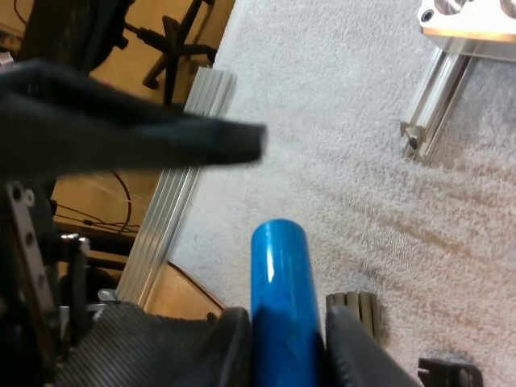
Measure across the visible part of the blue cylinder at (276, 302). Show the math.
Physical size ≈ 1.6 cm
Edge pixels: (251, 303), (316, 302)
Size in the image = √((316 − 251)² + (303 − 302)²) = 65 px
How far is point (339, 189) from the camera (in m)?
0.45
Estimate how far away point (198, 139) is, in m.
0.12
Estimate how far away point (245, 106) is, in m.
0.61
